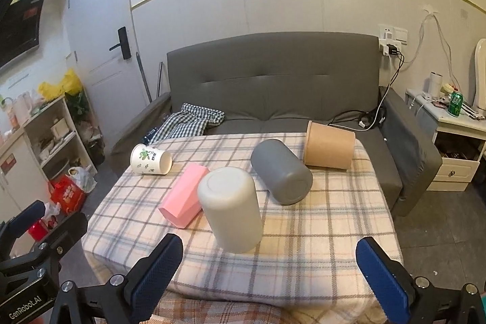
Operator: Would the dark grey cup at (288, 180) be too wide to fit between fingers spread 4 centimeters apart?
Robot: Yes
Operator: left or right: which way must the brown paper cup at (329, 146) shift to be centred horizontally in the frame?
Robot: Left
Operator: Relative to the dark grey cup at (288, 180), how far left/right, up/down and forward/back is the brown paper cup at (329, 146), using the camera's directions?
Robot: 7.8 centimeters right, then 5.7 centimeters up, then 5.2 centimeters forward
